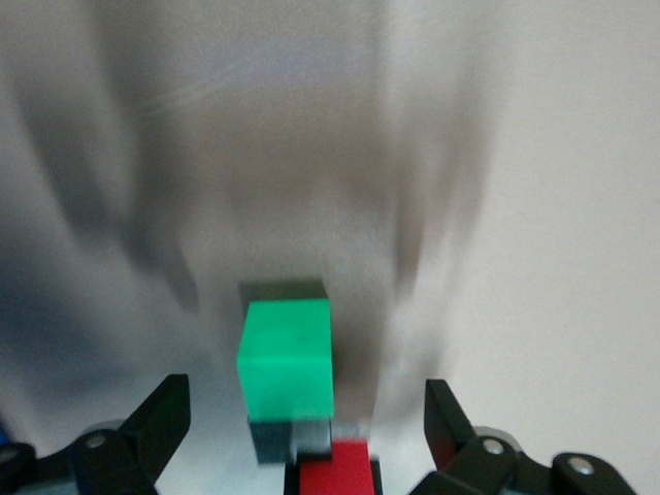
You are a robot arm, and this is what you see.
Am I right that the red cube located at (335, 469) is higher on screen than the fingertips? no
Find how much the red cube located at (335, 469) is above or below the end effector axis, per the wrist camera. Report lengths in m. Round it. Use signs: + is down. +0.03
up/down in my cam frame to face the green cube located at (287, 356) up
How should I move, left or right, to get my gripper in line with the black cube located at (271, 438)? left
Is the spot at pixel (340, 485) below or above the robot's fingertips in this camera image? below
